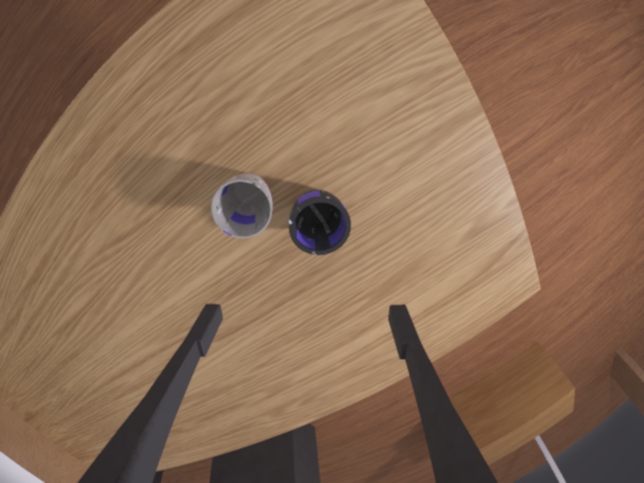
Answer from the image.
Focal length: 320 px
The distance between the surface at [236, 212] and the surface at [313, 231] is 8.3cm.
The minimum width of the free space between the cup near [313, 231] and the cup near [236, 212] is 1.8cm.
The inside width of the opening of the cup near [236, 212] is 5.1cm.
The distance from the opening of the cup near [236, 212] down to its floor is 6.2cm.
